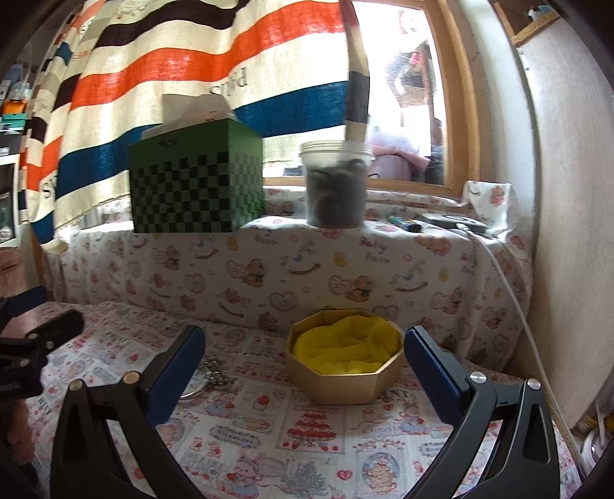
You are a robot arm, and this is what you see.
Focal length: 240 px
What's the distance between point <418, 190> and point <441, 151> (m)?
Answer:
Approximately 0.116 m.
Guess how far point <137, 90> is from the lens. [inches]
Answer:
Approximately 8.8 in.
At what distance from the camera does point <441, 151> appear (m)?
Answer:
Approximately 0.372 m.
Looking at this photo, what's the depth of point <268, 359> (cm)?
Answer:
Approximately 25.3 cm.
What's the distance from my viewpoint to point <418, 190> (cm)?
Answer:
Approximately 36.6 cm.
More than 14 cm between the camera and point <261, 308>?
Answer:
Yes.
